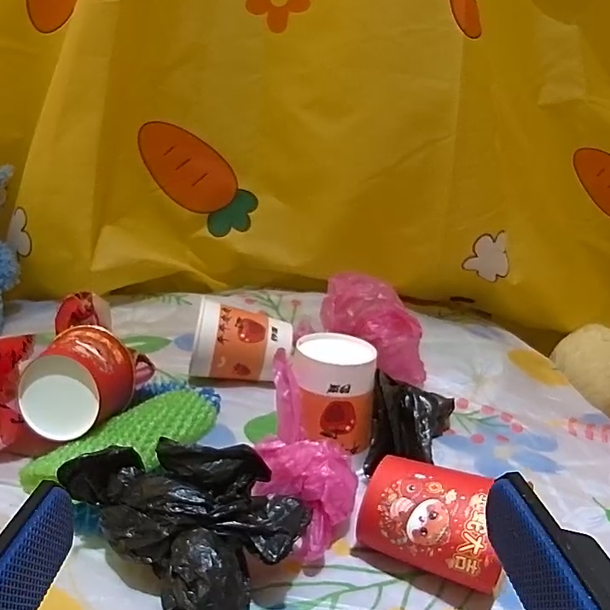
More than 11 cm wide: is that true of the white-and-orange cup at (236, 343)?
no
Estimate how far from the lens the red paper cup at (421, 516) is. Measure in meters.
0.239 m
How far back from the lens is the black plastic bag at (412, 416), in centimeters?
33.8 cm
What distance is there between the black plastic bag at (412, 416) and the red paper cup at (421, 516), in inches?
4.2 in
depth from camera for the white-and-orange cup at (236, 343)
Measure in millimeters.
422 mm
